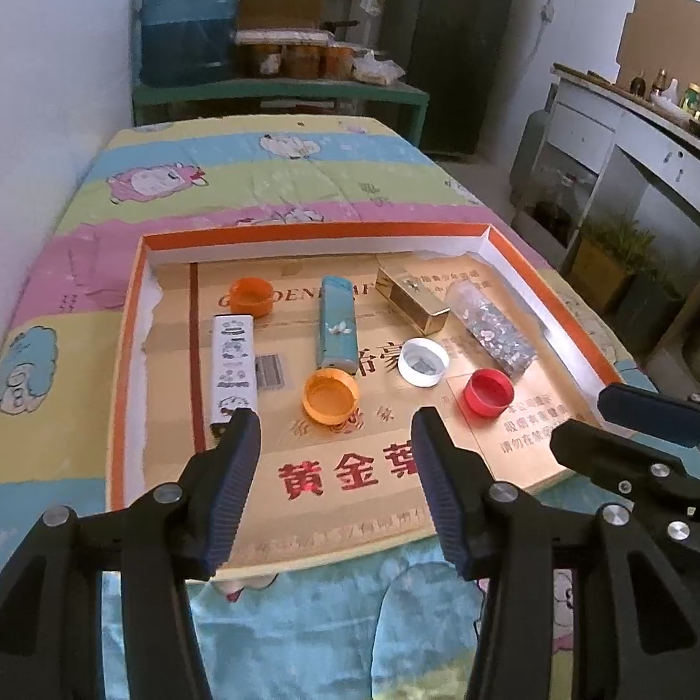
Input: Where in the image do you see the orange-rimmed cardboard tray, and how far from the camera (in centimetres)?
Output: x=126, y=317, 19.9 cm
Input: Can the camera see the white cap right now?
Output: yes
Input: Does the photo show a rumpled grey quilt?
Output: no
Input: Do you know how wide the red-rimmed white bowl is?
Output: not in this picture
